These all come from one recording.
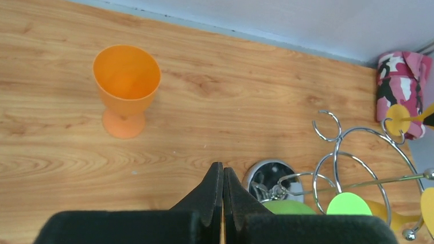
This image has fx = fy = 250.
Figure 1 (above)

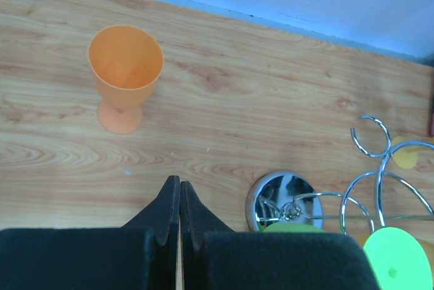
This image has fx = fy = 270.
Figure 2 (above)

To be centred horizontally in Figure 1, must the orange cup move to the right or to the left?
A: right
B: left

A

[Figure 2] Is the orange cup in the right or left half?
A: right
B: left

B

